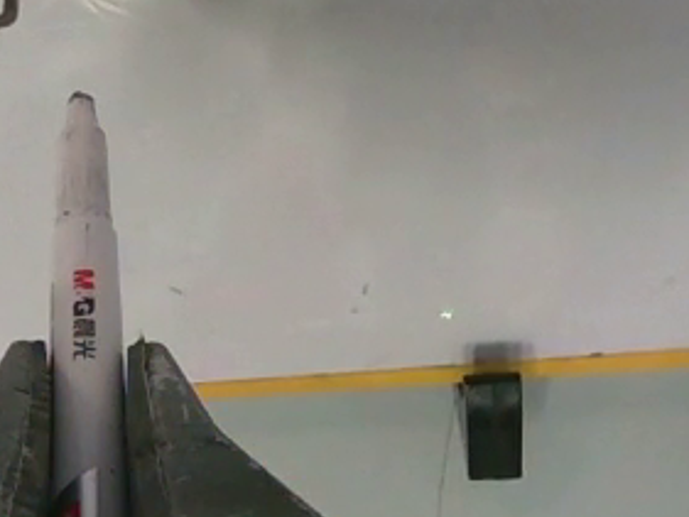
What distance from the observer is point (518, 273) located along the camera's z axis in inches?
9.93

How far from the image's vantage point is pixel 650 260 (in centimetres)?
25.3

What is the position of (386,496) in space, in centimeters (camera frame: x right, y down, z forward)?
(0.9, 6.3, 28.9)

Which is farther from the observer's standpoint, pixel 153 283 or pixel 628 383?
pixel 628 383

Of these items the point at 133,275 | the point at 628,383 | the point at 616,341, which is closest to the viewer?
the point at 133,275

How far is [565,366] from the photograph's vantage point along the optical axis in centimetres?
27.0

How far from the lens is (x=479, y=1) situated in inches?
8.33

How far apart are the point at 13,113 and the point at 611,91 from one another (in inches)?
4.81

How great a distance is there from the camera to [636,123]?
230 millimetres

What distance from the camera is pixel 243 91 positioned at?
219mm

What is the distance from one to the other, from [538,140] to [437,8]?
0.038 metres

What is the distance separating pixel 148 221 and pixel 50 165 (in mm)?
26

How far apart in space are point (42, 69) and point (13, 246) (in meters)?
0.047

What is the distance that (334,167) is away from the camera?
23.2cm

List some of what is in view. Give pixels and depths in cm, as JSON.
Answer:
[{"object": "white marker", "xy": [82, 300], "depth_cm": 13.3}, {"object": "whiteboard", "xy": [621, 94], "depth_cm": 22.6}]

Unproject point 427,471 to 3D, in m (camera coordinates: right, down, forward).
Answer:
(0.020, 0.056, 0.290)

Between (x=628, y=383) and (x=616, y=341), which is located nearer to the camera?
(x=616, y=341)

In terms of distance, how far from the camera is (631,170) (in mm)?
237
